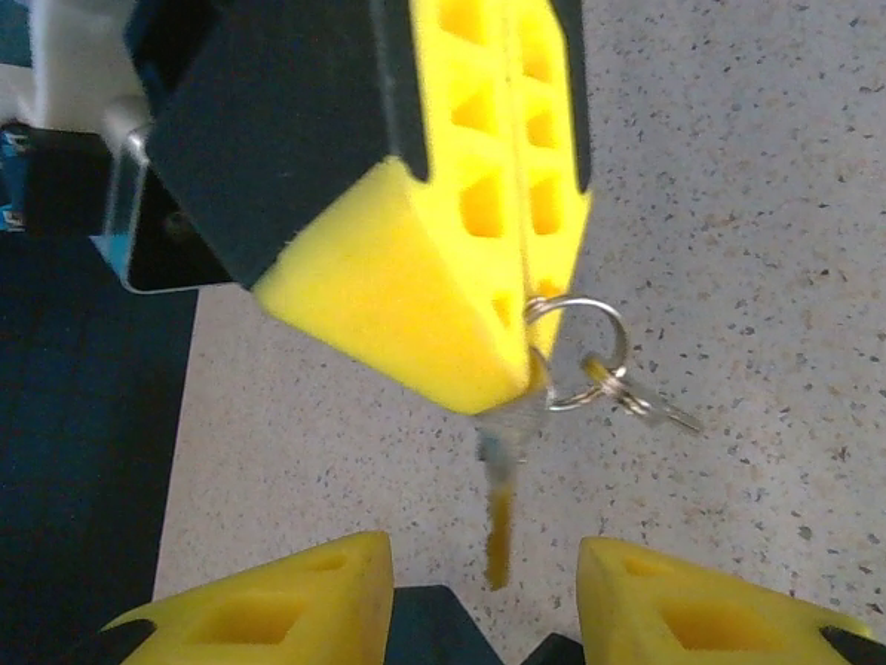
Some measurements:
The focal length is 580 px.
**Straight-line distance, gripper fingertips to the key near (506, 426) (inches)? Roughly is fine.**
1 inch.

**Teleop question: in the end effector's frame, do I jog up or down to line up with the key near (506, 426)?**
It's up.

